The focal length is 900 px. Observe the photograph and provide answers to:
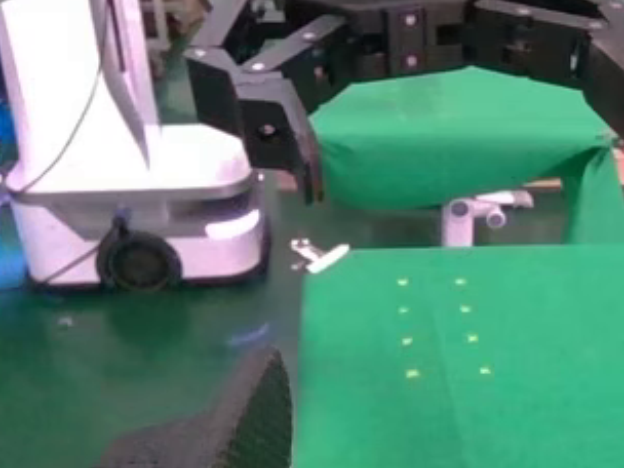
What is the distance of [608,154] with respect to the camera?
1403 mm

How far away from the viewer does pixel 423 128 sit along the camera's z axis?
1.46 metres

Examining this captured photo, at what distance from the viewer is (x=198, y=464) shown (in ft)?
0.38

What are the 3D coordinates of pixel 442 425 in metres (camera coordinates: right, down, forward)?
(0.119, 0.176, 0.807)

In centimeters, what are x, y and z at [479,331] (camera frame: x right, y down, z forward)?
(17.7, 10.3, 93.6)

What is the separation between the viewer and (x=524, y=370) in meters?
0.87

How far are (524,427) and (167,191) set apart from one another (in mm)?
1214

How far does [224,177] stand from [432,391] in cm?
112.3

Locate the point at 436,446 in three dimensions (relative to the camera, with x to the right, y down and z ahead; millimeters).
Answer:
(110, 190, 785)

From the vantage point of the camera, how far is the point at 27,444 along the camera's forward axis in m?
1.55

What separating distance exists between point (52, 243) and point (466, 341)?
4.094 ft

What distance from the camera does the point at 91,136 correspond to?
1.87m

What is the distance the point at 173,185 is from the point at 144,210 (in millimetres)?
84

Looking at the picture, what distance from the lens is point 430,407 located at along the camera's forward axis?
834mm

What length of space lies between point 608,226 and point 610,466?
688mm

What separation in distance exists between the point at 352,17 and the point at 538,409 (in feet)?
1.93

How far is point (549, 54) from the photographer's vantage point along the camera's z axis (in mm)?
301

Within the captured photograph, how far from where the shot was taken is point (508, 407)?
81.9 cm
